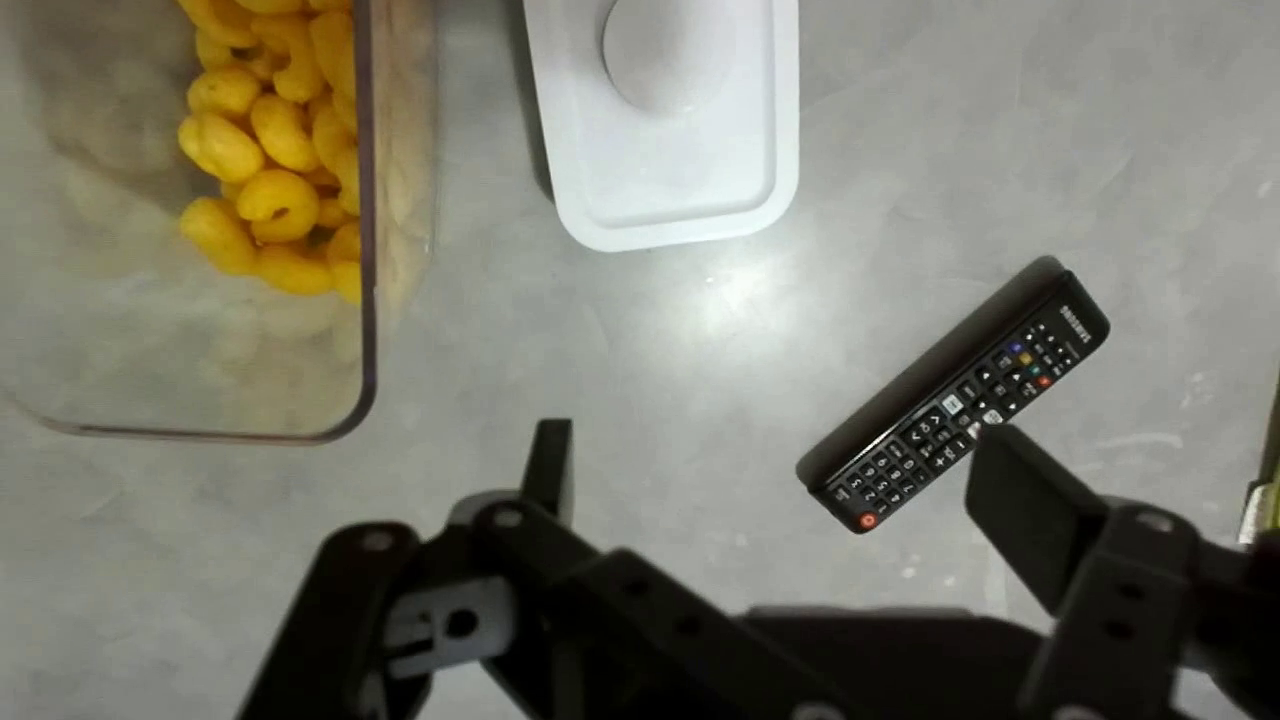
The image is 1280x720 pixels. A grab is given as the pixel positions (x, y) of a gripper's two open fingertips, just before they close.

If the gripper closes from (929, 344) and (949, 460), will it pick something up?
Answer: Yes

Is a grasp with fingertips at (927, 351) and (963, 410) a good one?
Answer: Yes

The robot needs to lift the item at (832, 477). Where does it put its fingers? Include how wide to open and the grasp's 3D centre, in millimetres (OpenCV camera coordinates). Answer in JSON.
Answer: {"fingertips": [[896, 356], [965, 449]], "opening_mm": 76, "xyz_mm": [157, 22, 395]}

